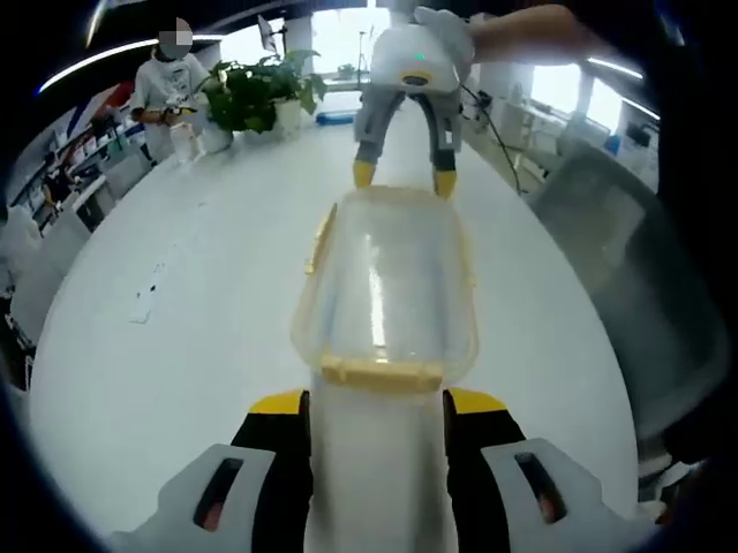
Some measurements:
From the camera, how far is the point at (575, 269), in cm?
28.2 centimeters
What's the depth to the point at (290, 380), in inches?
7.0 inches
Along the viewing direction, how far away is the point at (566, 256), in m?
0.308 meters
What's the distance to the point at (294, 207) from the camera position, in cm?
33.8 centimeters
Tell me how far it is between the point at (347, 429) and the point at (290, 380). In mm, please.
61 millimeters
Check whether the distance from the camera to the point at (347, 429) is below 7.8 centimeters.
no
